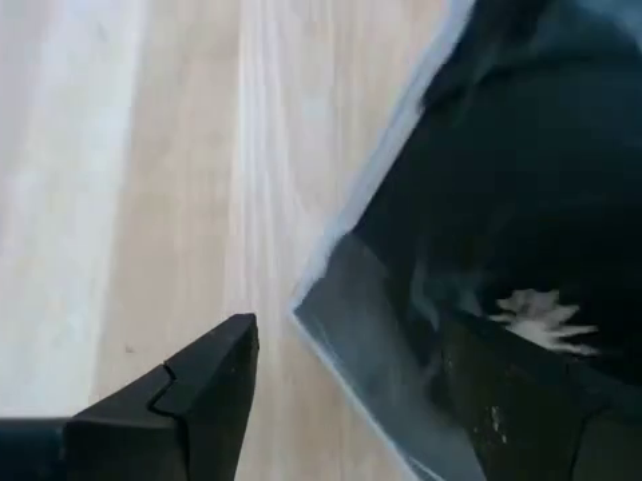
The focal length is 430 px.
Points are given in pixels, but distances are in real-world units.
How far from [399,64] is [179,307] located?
0.487 feet

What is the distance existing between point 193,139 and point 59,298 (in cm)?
8.4

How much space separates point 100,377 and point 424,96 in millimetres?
179

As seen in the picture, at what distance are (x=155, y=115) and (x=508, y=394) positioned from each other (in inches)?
6.96

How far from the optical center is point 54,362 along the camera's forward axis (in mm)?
154

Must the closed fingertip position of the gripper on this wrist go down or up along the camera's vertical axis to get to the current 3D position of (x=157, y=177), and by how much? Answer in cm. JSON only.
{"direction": "up", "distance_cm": 4.7}

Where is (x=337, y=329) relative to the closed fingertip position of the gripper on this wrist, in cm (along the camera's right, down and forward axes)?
(0.0, 1.4, 5.6)

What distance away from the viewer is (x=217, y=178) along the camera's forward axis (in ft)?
0.60

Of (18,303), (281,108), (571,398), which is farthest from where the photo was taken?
(281,108)

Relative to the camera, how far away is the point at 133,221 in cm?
17.4

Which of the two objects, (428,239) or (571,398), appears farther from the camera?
(428,239)

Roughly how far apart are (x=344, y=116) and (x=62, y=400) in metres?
0.16

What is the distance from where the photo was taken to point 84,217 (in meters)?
0.17

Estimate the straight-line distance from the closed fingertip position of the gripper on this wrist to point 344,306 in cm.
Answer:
5.9

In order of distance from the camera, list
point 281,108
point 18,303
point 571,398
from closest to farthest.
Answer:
point 571,398 < point 18,303 < point 281,108

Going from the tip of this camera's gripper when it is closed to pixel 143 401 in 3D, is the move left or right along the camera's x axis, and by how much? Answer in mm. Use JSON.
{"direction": "left", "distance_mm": 32}

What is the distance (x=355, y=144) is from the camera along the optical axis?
192 mm

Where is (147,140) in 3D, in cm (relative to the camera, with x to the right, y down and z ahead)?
(-7.6, -4.3, 18.6)

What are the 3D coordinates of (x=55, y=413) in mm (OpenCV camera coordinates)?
(-94, 62, 149)

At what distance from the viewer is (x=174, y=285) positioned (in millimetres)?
167

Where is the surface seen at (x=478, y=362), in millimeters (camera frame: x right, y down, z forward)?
(31, 24, 86)

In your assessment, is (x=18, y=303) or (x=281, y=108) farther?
(x=281, y=108)

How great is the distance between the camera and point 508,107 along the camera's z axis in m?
0.20

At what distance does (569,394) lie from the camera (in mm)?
63

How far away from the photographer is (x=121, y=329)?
16.0 cm

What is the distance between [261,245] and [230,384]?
98 mm
